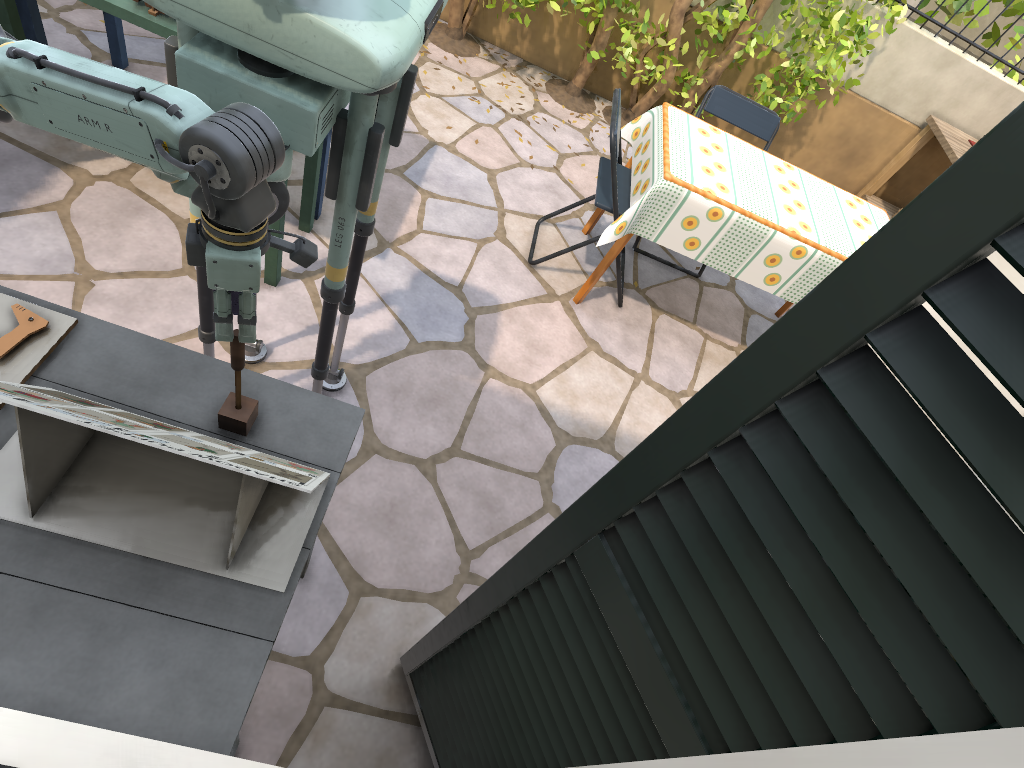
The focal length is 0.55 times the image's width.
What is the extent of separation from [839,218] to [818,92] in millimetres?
1860

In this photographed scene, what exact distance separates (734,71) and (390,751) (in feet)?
13.416

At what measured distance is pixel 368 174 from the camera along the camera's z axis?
3.374 ft

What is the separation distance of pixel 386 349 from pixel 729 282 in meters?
2.071

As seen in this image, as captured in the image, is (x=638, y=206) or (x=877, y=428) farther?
(x=638, y=206)

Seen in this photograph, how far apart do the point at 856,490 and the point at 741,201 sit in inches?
79.17

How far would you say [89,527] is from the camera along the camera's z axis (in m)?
0.773

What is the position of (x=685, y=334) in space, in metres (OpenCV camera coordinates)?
(0.854, -0.244, 2.830)

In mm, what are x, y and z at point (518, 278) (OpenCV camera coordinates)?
(30, -480, 2616)

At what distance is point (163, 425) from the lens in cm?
83.6

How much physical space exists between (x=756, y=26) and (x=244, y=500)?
12.500ft

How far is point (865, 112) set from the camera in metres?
3.769

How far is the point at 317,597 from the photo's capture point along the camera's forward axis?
1.586 metres

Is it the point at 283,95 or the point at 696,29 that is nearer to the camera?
the point at 283,95

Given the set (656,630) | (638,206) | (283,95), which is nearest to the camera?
(656,630)

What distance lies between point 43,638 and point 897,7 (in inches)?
168.64

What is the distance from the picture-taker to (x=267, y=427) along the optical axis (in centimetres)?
94.2

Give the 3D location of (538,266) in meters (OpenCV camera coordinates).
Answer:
(0.125, -0.554, 2.714)

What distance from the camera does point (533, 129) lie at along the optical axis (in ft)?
11.154

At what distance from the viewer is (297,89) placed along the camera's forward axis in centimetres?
84.8

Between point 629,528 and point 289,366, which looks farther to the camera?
point 289,366

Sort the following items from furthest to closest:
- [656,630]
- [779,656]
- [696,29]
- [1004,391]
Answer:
[696,29] → [1004,391] → [656,630] → [779,656]

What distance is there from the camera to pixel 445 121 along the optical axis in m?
3.108
